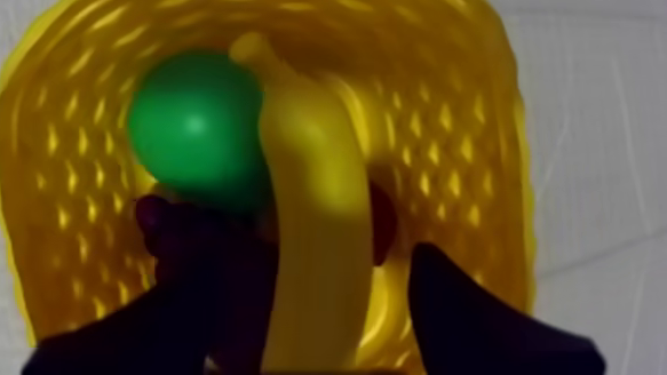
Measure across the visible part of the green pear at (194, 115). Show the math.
Real size ≈ 6.2 cm
Endpoints: (190, 52), (201, 201)
Size in the image = √((201 − 190)² + (201 − 52)²) = 149 px
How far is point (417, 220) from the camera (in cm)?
21.5
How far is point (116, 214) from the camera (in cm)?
16.9
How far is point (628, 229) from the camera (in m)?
0.27
